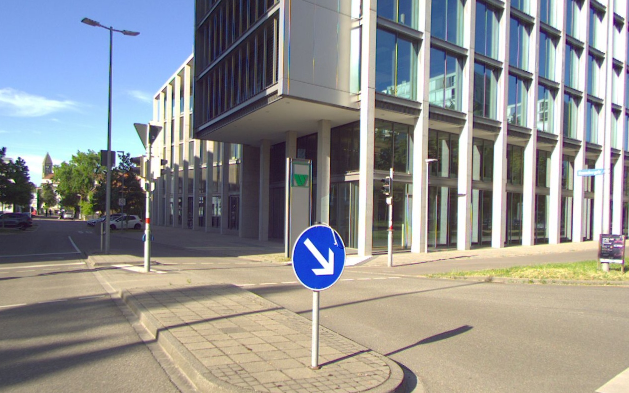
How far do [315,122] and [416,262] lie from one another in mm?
12040

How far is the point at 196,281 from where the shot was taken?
10.1m

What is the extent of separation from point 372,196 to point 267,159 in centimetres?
1223

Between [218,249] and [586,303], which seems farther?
[218,249]

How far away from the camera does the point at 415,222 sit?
26.4 meters

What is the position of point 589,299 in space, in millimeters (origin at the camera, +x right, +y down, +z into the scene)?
(5344, 1969, 10497)

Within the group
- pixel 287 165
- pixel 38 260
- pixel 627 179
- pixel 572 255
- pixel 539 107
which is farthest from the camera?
pixel 627 179

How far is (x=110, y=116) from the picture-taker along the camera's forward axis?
1861 centimetres

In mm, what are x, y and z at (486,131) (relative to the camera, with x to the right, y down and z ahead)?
(10388, -3801, 32258)

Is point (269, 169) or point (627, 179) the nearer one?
point (269, 169)

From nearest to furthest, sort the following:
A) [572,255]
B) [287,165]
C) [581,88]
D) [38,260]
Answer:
1. [38,260]
2. [287,165]
3. [572,255]
4. [581,88]

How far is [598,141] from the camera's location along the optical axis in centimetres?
4068

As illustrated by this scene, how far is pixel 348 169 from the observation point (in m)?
28.3

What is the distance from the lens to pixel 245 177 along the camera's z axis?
123 ft

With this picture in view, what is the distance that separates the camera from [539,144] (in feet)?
112

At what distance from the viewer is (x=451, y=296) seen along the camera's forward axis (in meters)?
10.3

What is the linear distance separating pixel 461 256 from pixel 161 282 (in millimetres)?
15815

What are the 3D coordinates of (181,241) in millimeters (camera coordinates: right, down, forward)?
(-8049, 2630, 29143)

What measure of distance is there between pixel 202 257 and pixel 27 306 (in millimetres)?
11183

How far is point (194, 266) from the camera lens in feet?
48.4

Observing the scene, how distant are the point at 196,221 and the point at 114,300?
137 feet

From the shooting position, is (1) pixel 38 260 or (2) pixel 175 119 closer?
(1) pixel 38 260

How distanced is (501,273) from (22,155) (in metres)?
53.6
